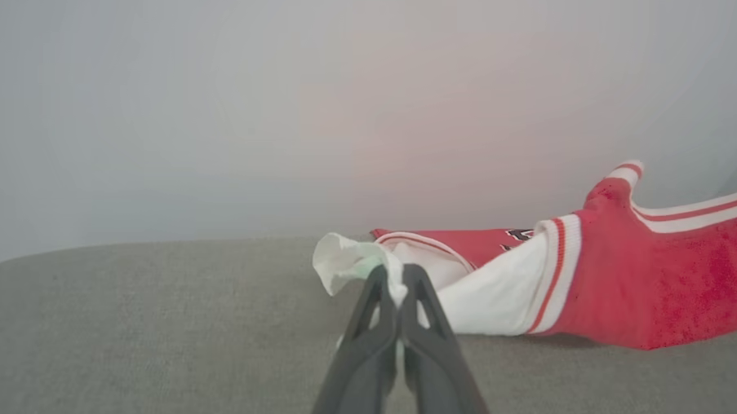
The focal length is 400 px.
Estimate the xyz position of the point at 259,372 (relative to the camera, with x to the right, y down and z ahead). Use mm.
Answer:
(-65, 100, 245)

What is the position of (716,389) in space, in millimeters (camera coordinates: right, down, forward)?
(217, 114, 225)

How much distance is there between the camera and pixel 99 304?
0.287m

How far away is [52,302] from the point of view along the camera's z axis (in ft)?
0.952

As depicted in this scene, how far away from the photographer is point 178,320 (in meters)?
0.274

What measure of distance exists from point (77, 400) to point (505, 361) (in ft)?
0.835

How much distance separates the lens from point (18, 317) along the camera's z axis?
0.284 m

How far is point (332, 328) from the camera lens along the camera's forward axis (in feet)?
0.870

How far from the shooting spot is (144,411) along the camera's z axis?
0.231 metres

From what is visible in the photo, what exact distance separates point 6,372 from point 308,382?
18.7cm

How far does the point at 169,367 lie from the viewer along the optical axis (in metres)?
0.250

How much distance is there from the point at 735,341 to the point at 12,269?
20.88 inches

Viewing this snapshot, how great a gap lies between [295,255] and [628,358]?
0.796 ft

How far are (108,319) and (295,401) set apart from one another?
143 mm

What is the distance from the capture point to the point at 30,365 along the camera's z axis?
0.256 meters

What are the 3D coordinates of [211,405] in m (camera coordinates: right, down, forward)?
(-0.088, 0.113, 0.232)

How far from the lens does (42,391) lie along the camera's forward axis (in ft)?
0.798

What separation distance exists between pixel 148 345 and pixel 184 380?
0.038m
